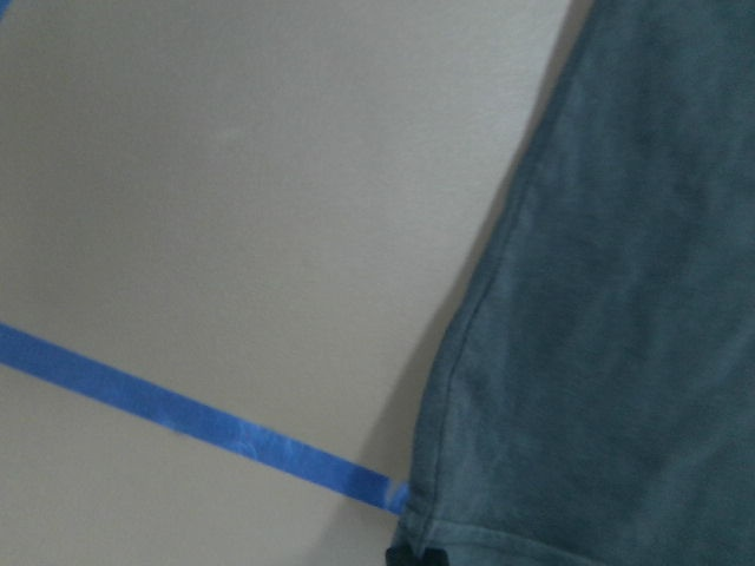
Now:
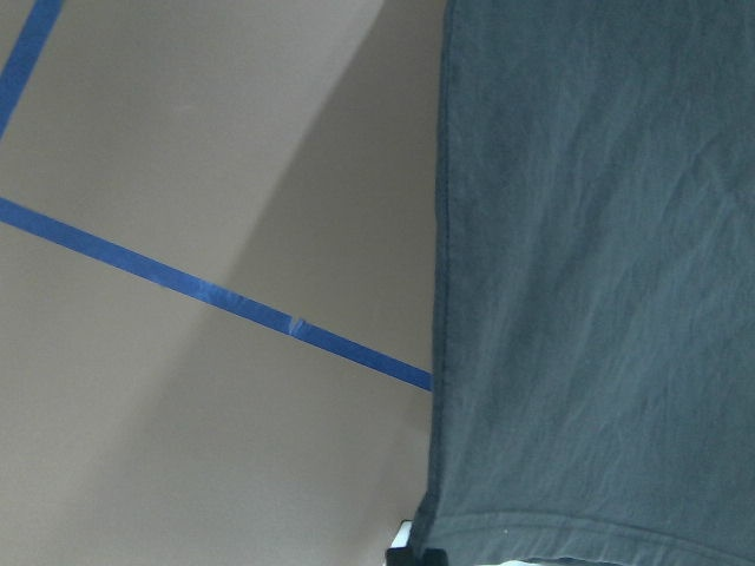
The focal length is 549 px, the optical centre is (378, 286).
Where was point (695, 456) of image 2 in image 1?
out of view
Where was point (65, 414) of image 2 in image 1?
out of view
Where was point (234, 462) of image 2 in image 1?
out of view
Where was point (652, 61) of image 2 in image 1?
out of view
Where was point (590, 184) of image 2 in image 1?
out of view
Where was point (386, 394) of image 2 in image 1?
out of view
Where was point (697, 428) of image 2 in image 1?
out of view
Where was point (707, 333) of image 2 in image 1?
out of view
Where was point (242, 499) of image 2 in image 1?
out of view
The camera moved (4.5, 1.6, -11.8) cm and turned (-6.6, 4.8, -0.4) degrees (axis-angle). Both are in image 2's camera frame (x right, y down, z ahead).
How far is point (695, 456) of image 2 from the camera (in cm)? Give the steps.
Same point in image 1: out of view, so can't triangulate
Depth by eye ≈ 33.4 cm
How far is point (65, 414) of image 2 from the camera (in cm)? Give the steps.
Same point in image 1: out of view, so can't triangulate
Depth by eye ≈ 26.4 cm
